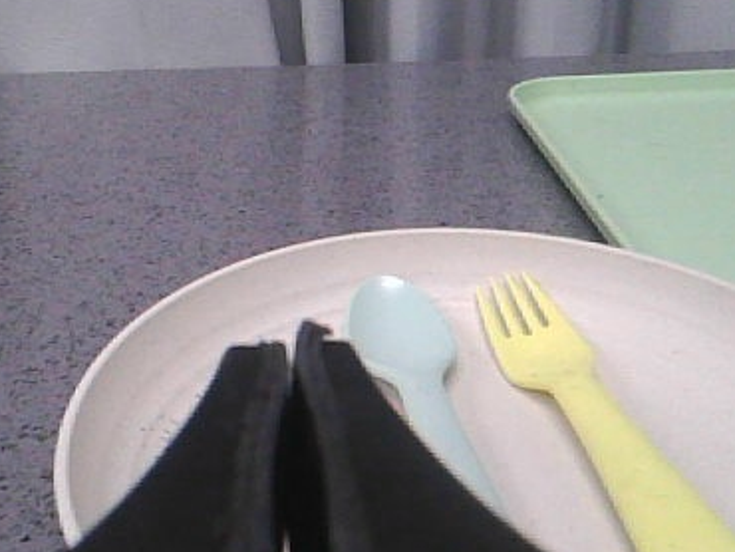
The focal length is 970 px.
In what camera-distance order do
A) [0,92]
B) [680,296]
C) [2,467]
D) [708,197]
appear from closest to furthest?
[2,467]
[680,296]
[708,197]
[0,92]

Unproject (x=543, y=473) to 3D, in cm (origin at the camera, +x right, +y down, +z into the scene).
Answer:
(4.4, 5.0, 26.1)

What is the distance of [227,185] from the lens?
0.443m

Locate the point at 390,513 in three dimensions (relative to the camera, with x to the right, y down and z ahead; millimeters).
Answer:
(2, 19, 80)

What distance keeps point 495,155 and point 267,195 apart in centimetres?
11.6

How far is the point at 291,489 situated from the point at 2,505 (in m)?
0.162

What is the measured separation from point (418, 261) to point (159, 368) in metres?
0.097

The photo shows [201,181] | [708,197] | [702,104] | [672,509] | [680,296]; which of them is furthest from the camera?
[702,104]

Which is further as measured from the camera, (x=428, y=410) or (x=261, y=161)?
(x=261, y=161)

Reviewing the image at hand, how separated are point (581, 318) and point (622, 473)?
82 millimetres

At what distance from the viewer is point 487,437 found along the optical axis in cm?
27.4

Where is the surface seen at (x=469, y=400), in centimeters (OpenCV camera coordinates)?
(2.9, 3.5, 28.9)

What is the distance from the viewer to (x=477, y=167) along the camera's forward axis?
0.460 metres

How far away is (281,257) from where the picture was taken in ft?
1.026

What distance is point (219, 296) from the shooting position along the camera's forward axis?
0.975 ft

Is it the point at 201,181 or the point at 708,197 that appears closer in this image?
the point at 708,197

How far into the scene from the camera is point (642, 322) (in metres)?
0.309

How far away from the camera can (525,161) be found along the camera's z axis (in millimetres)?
467

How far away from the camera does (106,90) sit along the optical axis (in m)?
0.584

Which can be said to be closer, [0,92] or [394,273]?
[394,273]

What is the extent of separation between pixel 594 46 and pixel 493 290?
1.297 ft

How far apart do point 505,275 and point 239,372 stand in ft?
0.737

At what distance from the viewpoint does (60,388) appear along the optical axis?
0.965 ft
